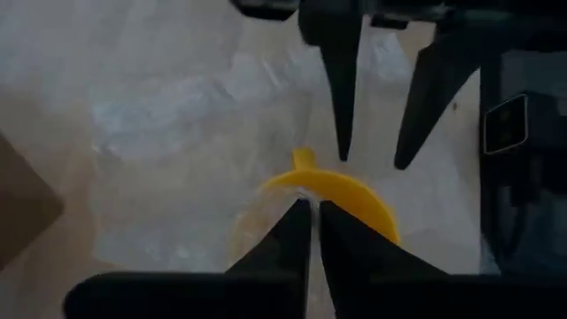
Question: What's the distance to the point at <213, 163> from the camera position?
a. 182 mm b. 267 mm
Answer: b

Question: How far from the camera would you say the point at <141, 190> is?
a. 132 mm b. 507 mm c. 258 mm d. 67 mm
Answer: c

Question: depth of the point at <211, 94>
a. 287 mm b. 131 mm
Answer: a

Question: I want to know how far the point at <21, 210> is from the point at <141, 190>.
a. 598 mm b. 323 mm c. 175 mm d. 95 mm
Answer: d

Question: how far is the point at <520, 195> from the point at <213, 163> in real life
a. 139 mm b. 70 mm c. 273 mm
Answer: c

Question: Which is at less depth: the point at <21, 210> or the point at <81, 91>?
a. the point at <21, 210> b. the point at <81, 91>
Answer: a

